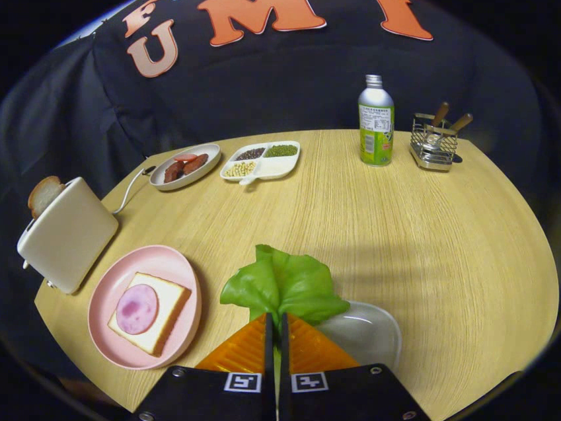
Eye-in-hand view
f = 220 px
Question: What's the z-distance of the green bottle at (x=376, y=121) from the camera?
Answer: about 28.7 cm

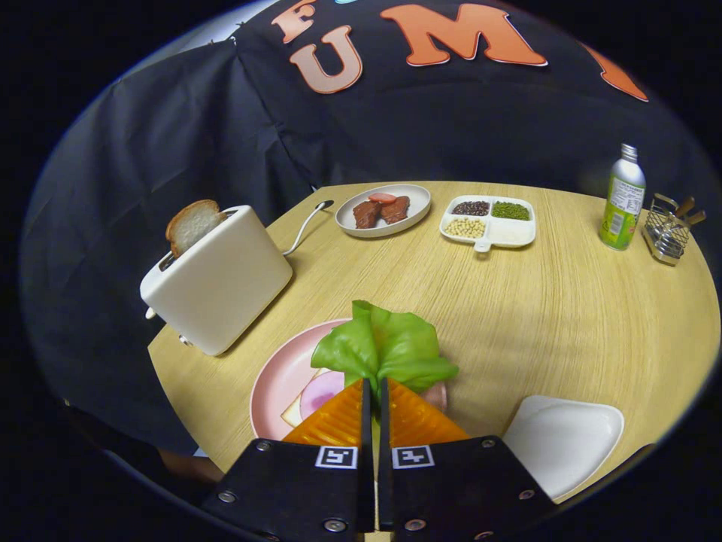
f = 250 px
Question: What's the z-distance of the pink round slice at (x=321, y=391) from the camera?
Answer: about 20.7 cm

